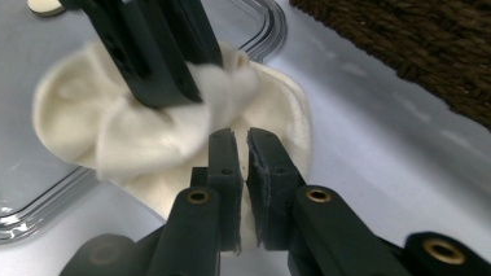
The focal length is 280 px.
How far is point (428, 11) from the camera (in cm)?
11.3
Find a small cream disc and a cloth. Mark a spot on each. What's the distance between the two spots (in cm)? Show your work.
Small cream disc: pixel (43, 3), depth ≈ 20.1 cm
Cloth: pixel (140, 144), depth ≈ 9.0 cm
Gap across the image ≈ 13.9 cm
Depth gap = 20.1 − 9.0 = 11.1 cm
Total distance = √(gap across the image² + depth gap²) = √(13.9² + 11.1²) = 17.8 cm
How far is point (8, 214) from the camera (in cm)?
13.6
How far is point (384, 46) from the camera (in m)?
0.135
